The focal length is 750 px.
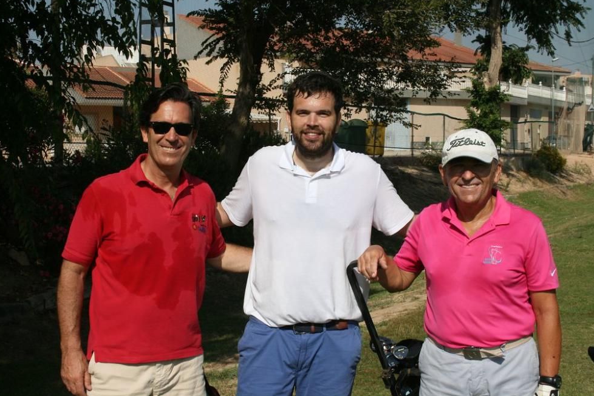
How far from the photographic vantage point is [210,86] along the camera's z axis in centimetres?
4188

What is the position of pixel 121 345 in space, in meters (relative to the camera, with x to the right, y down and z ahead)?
(-0.78, 0.66, 3.34)

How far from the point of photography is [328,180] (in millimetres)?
3691

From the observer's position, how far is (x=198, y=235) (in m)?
3.58

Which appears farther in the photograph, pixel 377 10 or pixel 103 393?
pixel 377 10

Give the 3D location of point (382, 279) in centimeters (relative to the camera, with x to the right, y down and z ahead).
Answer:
(41, 40, 361)

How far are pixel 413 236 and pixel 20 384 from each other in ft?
16.1

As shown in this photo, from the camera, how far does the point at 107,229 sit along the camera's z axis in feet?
11.0

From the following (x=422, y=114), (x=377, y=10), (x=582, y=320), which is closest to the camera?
(x=582, y=320)

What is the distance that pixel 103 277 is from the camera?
3.38 m

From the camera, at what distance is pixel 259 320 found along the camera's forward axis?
3.67 m

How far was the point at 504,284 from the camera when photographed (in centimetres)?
323

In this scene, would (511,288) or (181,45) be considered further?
(181,45)

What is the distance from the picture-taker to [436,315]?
339 cm

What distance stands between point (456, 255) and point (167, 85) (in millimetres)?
1655

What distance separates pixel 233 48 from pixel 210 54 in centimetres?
80

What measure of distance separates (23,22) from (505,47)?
110ft

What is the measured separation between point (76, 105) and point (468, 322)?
5.22 m

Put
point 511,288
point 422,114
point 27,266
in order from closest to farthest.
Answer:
point 511,288, point 27,266, point 422,114

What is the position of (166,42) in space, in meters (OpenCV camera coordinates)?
(-1.72, -2.05, 9.88)

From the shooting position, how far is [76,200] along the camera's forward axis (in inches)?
433

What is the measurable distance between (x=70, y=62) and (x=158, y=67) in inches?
33.0

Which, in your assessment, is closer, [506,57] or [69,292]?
[69,292]
